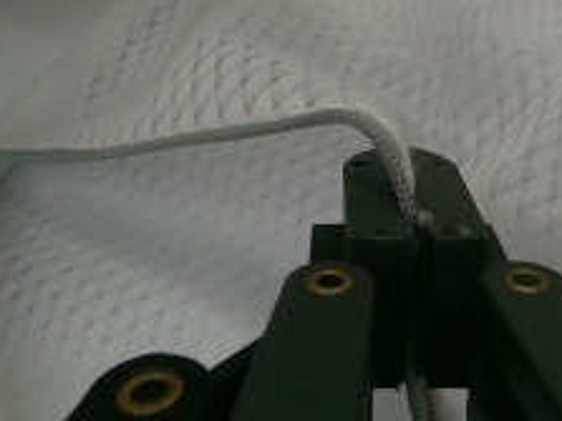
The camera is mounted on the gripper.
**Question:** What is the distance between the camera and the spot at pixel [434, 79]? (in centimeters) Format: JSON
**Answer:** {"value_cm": 15.9}

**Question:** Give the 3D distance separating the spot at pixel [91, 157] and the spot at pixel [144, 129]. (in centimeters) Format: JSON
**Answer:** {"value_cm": 1.8}

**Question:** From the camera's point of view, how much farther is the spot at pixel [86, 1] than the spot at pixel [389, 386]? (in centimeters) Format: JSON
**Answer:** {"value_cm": 15.7}

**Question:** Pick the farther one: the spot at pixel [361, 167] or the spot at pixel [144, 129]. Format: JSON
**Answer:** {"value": "spot at pixel [144, 129]"}

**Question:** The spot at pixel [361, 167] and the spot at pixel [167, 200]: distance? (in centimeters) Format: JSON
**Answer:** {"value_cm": 6.7}

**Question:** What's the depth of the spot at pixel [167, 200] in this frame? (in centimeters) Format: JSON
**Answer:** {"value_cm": 15.5}

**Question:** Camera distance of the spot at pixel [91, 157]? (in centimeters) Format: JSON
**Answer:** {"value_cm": 17.4}

